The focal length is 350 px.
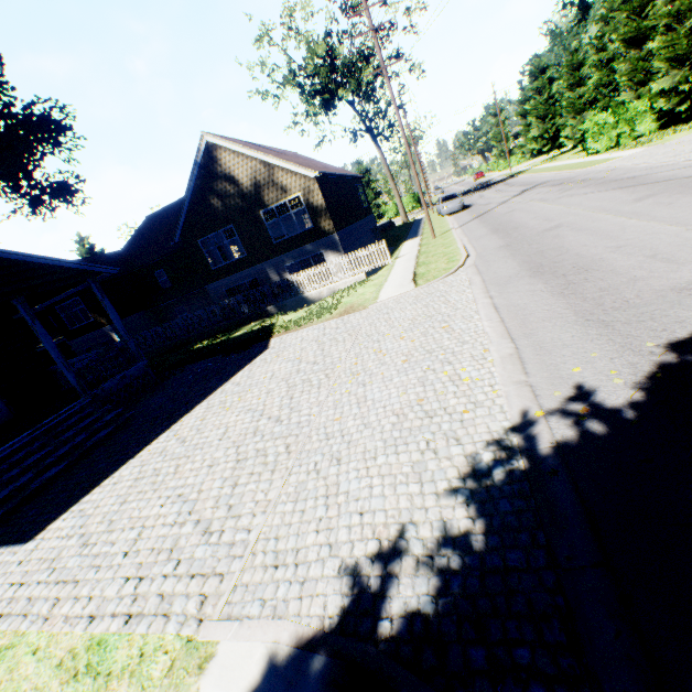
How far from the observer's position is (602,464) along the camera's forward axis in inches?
134

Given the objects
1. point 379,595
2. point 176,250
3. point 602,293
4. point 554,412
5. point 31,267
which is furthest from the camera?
point 176,250

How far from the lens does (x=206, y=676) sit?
2.95 metres

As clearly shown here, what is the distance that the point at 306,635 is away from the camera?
2.93m

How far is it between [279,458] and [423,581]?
10.5 ft

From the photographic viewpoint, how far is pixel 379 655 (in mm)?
2602

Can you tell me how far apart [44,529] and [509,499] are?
8.08 m

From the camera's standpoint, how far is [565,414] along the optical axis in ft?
13.7

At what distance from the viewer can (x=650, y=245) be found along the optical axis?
7.84m

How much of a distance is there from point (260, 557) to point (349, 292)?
43.1 ft

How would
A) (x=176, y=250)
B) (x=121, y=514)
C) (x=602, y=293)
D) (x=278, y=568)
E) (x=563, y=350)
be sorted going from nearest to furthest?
(x=278, y=568) < (x=563, y=350) < (x=121, y=514) < (x=602, y=293) < (x=176, y=250)

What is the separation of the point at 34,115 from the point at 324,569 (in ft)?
119

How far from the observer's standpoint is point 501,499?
136 inches

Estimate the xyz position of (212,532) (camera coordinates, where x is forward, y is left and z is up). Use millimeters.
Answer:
(4701, 1782, -2482)

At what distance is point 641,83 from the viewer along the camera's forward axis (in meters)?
31.6

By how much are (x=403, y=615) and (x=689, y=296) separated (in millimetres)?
6217

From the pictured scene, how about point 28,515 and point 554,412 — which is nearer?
point 554,412

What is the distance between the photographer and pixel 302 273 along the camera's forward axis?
2016 cm

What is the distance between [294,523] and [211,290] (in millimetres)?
23119

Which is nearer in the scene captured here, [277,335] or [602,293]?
[602,293]

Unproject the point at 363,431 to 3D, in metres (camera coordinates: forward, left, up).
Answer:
(5.43, -0.26, -1.31)

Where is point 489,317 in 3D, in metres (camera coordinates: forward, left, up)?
(7.54, -3.07, 0.61)

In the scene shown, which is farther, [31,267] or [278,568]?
[31,267]
